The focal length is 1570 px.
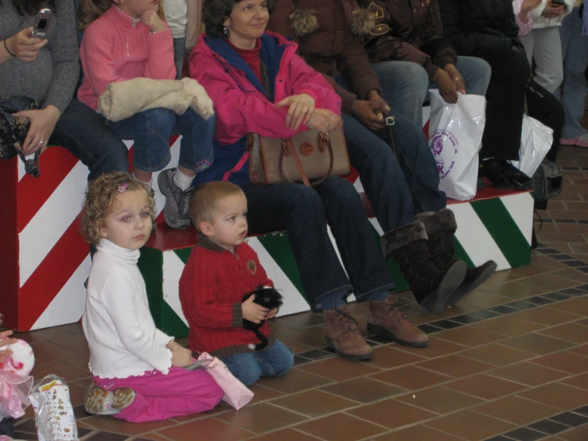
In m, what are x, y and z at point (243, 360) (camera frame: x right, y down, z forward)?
(-0.18, 0.51, 5.70)

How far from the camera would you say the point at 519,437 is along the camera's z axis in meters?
5.02

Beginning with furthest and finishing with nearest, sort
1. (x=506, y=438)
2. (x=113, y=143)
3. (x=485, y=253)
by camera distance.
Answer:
(x=485, y=253) → (x=113, y=143) → (x=506, y=438)

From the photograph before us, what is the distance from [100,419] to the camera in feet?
17.1

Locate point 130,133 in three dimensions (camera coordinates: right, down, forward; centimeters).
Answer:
(-70, -37, 671)

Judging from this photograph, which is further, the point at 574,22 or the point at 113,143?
the point at 574,22

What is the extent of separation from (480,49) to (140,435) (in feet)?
15.1

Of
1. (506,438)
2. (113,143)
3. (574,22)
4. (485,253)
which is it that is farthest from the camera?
(574,22)

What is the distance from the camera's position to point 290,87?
275 inches

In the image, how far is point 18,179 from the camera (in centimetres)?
644

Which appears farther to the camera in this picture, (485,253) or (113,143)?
(485,253)

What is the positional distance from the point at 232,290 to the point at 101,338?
2.54ft

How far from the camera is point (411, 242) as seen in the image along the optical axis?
22.7 ft

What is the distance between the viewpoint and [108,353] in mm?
5153

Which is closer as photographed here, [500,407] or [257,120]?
[500,407]

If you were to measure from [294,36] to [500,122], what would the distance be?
1670mm

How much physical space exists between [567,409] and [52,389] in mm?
1903

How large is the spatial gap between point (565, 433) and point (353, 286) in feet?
5.70

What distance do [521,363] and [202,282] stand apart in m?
1.35

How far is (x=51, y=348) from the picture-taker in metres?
6.34

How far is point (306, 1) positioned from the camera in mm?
7642

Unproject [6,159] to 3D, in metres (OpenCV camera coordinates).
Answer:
(-1.17, -0.25, 6.42)

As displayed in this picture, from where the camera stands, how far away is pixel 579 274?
827 cm
